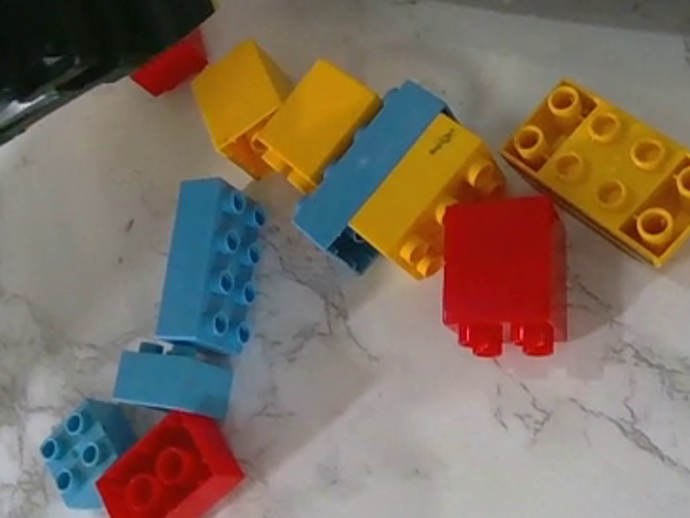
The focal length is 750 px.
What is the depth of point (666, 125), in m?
0.239
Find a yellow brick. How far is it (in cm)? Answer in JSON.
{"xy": [327, 106], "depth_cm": 26.8}
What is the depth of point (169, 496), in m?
0.273
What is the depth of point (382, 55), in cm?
30.1
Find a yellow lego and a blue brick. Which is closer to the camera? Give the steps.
Yellow lego: at (617, 172), depth ≈ 22.3 cm
Blue brick: at (208, 292), depth ≈ 27.7 cm
Depths: 22.3 < 27.7
Closer to the camera: yellow lego
